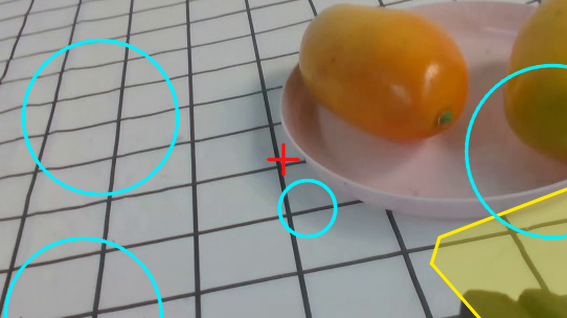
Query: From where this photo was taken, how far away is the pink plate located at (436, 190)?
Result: 301 millimeters or so.
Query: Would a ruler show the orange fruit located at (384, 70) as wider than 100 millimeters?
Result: No.
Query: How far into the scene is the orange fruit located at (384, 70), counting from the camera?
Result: About 297 millimeters from the camera.
